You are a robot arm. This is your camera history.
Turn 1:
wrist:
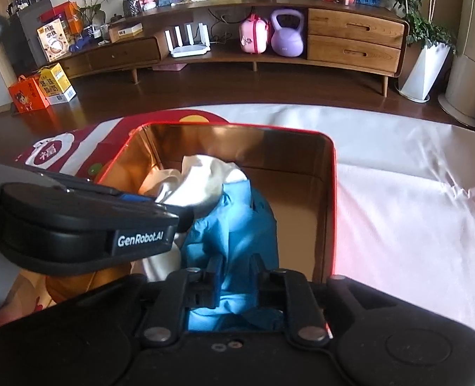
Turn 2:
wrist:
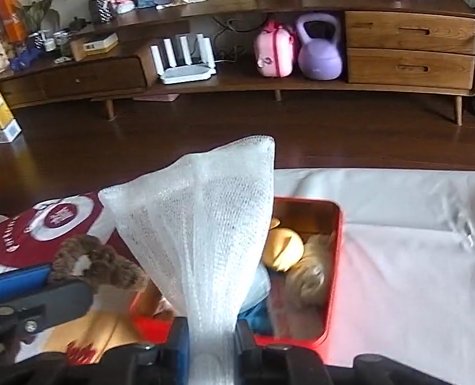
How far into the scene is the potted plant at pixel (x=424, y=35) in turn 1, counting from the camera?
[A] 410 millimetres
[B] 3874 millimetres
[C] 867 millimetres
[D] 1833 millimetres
[C]
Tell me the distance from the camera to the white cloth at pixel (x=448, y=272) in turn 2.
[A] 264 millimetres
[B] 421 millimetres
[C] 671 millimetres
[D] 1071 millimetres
[B]
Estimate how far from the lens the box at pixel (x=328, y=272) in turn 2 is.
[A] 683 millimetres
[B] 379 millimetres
[B]
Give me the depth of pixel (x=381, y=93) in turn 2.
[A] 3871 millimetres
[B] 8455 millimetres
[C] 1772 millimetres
[C]
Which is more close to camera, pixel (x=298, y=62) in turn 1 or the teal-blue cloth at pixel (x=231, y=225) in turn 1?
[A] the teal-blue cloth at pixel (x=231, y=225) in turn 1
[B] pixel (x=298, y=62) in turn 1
[A]
